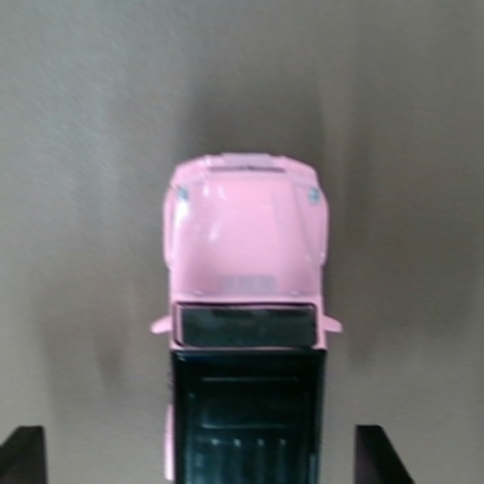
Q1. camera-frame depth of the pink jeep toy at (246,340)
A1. 5.7 inches.

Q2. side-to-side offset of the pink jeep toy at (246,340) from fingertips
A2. Right: 0.5 inches.

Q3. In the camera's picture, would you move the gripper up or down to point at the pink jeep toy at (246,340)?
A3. Up.

